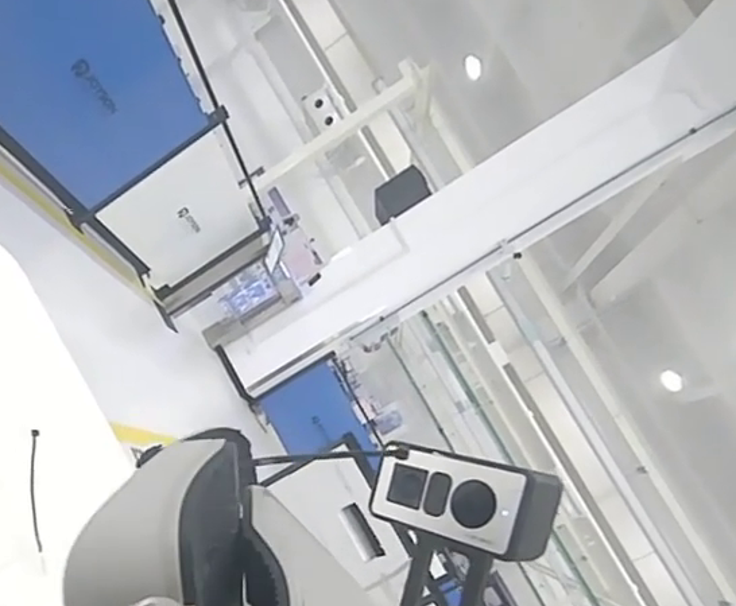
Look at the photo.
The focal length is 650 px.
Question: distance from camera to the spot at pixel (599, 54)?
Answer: Depth: 3874 millimetres.

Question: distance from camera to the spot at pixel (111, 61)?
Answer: Depth: 2480 millimetres.

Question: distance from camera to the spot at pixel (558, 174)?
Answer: Depth: 3456 millimetres.

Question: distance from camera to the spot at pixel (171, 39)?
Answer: Depth: 2596 millimetres.

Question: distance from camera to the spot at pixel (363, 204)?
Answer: Depth: 5268 millimetres.

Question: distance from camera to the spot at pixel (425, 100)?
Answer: Depth: 5228 millimetres.

